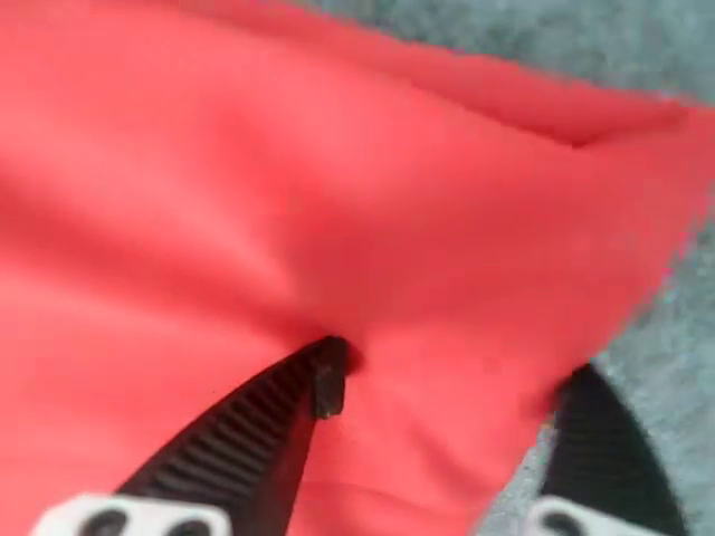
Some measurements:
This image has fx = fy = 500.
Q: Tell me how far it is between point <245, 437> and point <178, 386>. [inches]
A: 2.2 in.
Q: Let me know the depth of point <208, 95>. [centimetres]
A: 11.2 cm.
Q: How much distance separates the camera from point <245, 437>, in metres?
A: 0.094 m.
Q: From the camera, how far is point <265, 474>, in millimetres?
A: 87 mm.
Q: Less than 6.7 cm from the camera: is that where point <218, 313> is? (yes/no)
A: No.
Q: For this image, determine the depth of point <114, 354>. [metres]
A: 0.138 m.
